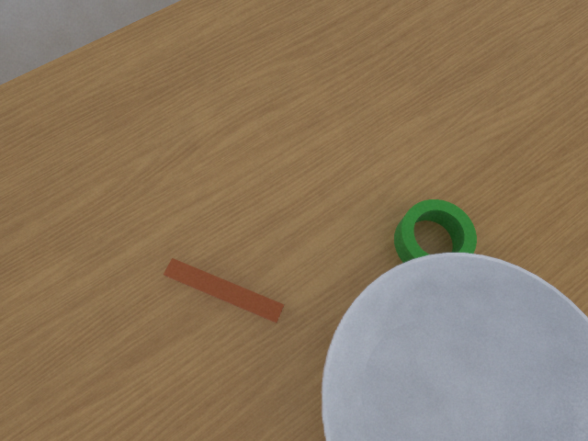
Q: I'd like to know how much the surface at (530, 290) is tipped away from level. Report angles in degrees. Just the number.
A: 84
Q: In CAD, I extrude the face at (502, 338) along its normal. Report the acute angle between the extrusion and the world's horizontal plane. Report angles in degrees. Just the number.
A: 47
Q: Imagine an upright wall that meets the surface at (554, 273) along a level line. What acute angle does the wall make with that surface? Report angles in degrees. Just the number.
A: 90
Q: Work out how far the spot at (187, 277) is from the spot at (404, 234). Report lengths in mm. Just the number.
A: 140
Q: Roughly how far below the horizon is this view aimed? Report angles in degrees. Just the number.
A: 69
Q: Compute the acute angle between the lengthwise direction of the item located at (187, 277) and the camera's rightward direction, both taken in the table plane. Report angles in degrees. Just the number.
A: 22
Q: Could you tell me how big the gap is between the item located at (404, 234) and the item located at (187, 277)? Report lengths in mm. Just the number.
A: 83
